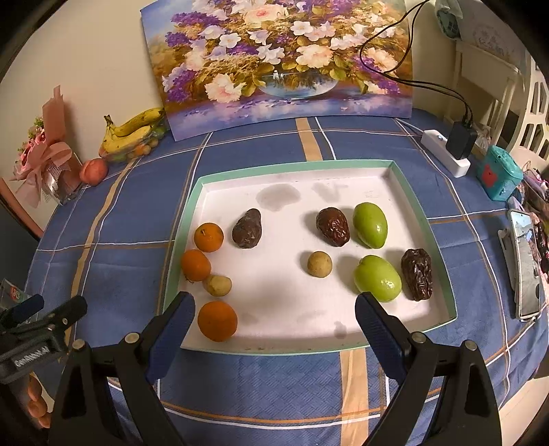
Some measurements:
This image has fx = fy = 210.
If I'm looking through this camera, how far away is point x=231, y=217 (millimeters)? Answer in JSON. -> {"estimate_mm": 272}
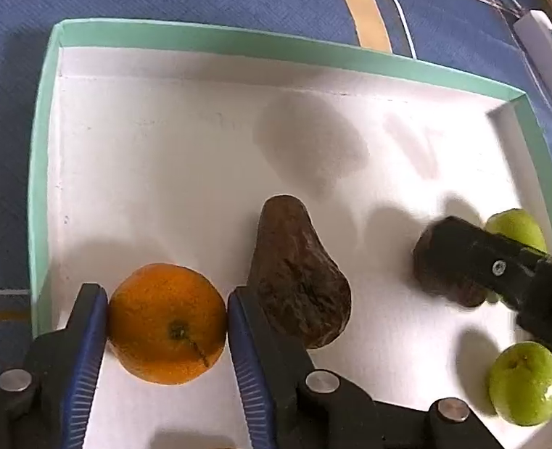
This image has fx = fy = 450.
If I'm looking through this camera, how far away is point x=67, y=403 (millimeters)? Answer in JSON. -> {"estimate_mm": 67}
